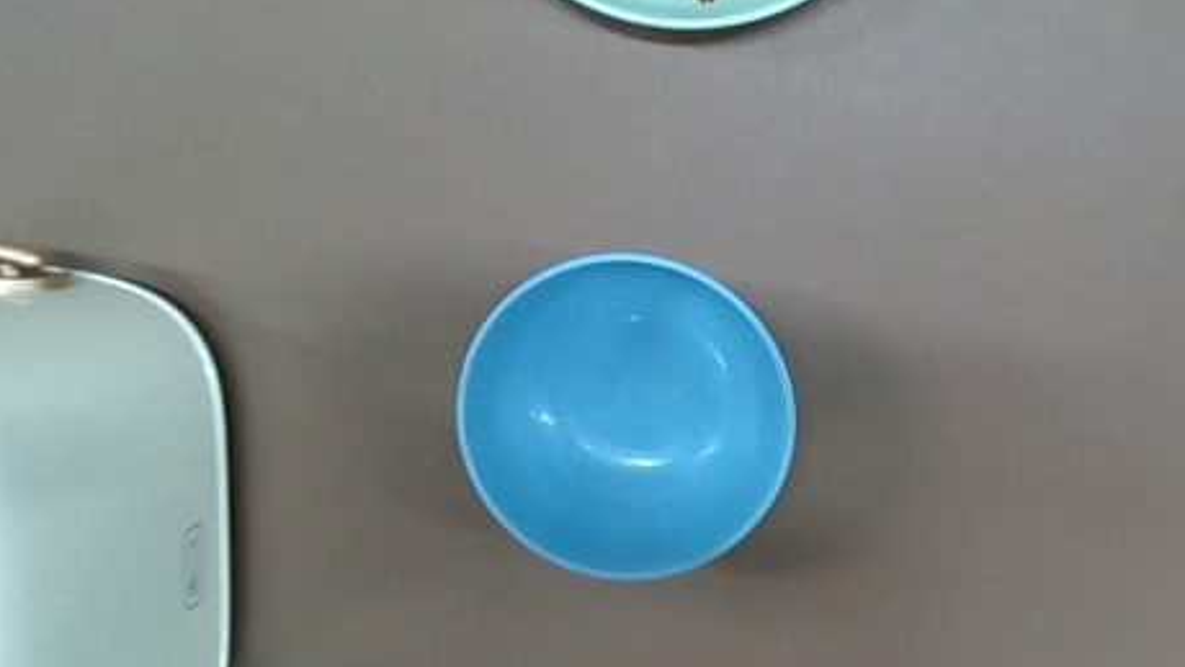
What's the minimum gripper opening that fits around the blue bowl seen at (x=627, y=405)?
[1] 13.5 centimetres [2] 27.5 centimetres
1
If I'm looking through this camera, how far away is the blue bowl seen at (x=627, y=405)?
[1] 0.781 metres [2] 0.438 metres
2
